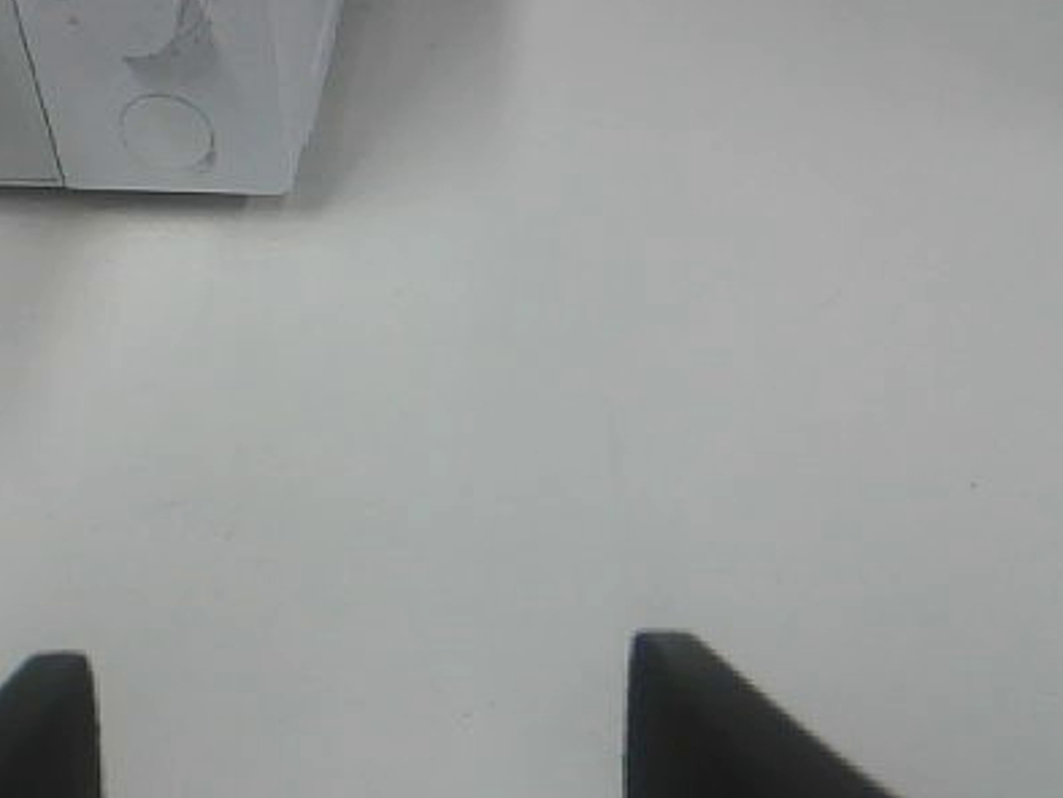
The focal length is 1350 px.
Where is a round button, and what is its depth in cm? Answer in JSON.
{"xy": [166, 133], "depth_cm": 49.7}
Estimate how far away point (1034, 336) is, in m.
0.476
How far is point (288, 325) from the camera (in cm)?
49.1
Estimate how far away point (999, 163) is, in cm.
53.8
